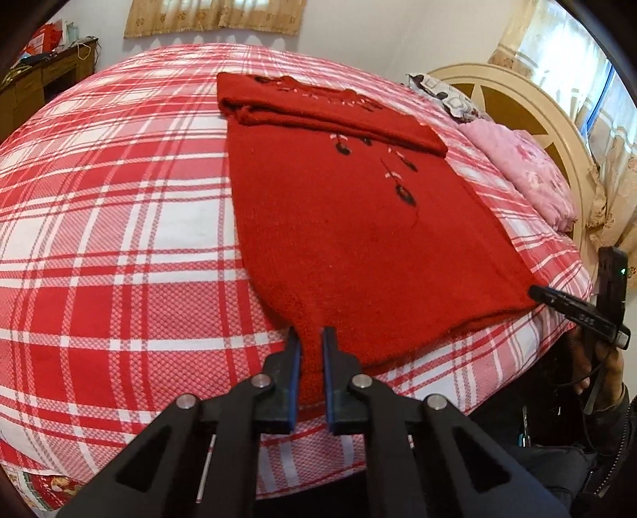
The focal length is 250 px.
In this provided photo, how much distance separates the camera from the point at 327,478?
0.333 feet

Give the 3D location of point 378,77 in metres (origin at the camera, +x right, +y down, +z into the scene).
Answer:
(0.386, -1.130, 1.040)

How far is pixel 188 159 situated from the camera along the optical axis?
18.0cm

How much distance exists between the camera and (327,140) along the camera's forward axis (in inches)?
9.90

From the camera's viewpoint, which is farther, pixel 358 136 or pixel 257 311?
pixel 358 136

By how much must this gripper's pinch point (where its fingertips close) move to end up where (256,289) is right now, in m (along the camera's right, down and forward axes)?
(-0.031, -0.025, 0.004)

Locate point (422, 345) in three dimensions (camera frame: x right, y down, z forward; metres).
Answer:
(0.071, 0.047, 0.140)

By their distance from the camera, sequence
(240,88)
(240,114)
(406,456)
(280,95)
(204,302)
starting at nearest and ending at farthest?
(406,456), (204,302), (240,114), (240,88), (280,95)

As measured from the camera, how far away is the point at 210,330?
0.121 meters

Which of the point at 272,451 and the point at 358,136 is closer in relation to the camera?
the point at 272,451

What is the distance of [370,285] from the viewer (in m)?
0.153

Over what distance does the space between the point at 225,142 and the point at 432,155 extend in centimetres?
33.1

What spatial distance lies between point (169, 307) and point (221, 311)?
0.031m

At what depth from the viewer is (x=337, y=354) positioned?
9.7 centimetres

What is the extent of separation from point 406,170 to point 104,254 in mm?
316

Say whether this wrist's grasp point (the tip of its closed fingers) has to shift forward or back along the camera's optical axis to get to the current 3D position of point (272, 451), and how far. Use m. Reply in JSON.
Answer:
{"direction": "back", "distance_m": 0.031}

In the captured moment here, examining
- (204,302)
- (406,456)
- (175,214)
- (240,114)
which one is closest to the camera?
(406,456)

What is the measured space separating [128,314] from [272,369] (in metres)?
0.092

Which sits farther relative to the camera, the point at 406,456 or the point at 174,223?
the point at 174,223

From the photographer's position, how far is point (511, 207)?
362 millimetres

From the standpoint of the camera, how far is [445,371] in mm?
153

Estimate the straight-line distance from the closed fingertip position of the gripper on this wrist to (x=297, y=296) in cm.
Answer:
2.3

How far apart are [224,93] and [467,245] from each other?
348 mm

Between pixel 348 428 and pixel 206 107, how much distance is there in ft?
1.188

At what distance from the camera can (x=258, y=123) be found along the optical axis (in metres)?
0.230

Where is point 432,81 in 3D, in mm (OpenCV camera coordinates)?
(700, -1107, 956)

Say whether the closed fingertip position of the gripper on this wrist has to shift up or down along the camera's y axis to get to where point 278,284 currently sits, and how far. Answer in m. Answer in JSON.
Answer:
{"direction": "up", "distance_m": 0.028}
